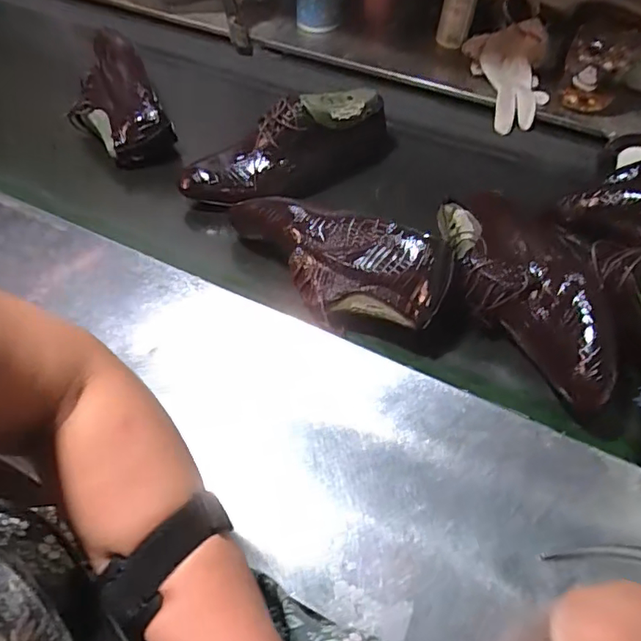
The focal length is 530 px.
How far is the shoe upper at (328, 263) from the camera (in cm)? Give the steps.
Edge pixels: (229, 220), (453, 269)
Actual size ~ 24.2 cm
Apparent size = sqrt((453 - 229)**2 + (269 - 220)**2) = 229 px
Distance = focal length * actual size / apparent size = 530 * 24.2 / 229 = 56.0 cm
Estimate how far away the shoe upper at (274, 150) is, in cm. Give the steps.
Edge pixels: (185, 167), (384, 146)
Actual size ~ 26.0 cm
Apparent size = sqrt((384 - 185)**2 + (167 - 146)**2) = 200 px
Distance = focal length * actual size / apparent size = 530 * 26.0 / 200 = 68.9 cm
